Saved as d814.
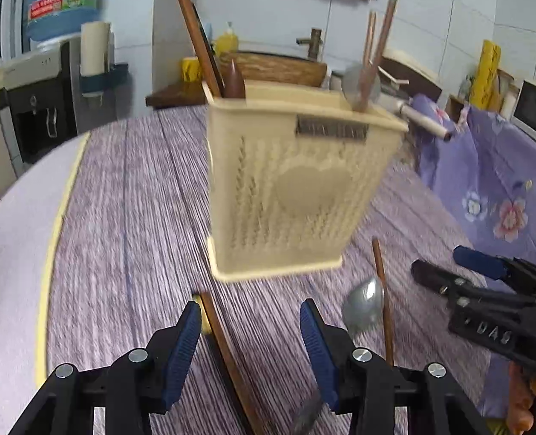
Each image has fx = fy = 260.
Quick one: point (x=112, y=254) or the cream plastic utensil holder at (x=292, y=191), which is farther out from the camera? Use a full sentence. Seen from the camera, of the cream plastic utensil holder at (x=292, y=191) and point (x=112, y=254) the further one is point (x=112, y=254).
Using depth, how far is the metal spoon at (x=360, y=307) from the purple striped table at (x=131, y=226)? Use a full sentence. The estimated distance from the purple striped table at (x=131, y=226) to the metal spoon at (x=360, y=307) is 24.7 cm.
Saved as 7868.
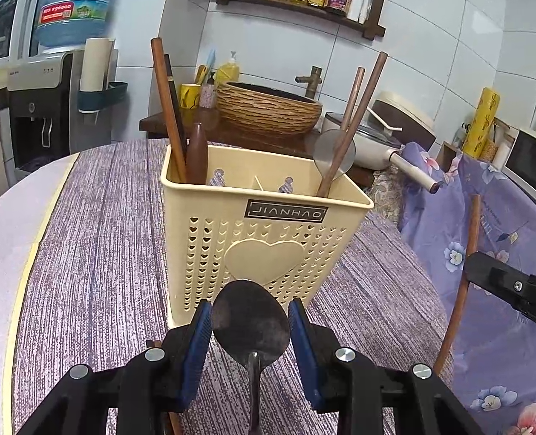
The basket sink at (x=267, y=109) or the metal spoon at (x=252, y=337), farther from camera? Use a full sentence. Out of the basket sink at (x=267, y=109) and the metal spoon at (x=252, y=337), the one further from the camera is the basket sink.
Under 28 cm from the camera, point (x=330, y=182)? Yes.
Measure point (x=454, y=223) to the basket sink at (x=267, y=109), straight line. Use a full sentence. The distance of point (x=454, y=223) from the basket sink at (x=267, y=109) is about 79.2 cm.
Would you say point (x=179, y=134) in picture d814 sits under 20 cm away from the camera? No.
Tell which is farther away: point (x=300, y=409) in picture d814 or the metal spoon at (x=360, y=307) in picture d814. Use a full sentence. When point (x=300, y=409) in picture d814 and the metal spoon at (x=360, y=307) in picture d814 are compared by camera distance, the farther is the metal spoon at (x=360, y=307) in picture d814.
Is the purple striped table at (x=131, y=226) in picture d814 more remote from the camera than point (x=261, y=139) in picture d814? Yes.
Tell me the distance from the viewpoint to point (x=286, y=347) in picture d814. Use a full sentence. Point (x=286, y=347) in picture d814 has a depth from the camera of 18.5 cm.
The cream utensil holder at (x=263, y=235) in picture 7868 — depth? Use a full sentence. Measured from the camera, the cream utensil holder at (x=263, y=235) in picture 7868 is 16.6 cm away.
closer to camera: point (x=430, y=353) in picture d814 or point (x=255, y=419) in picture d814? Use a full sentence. Of point (x=430, y=353) in picture d814 and point (x=255, y=419) in picture d814, nearest the camera position is point (x=255, y=419) in picture d814.
